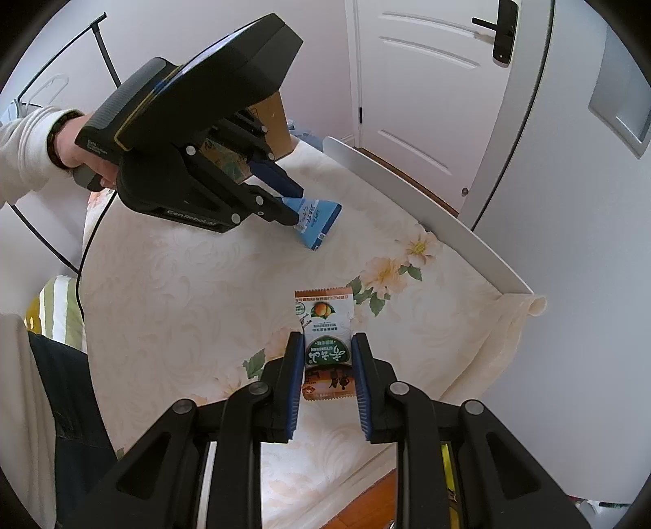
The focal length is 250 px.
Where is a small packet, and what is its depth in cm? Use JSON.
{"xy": [324, 311], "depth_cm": 11.7}
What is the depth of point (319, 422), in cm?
15.2
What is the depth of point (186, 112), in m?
0.07
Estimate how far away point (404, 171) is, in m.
1.26
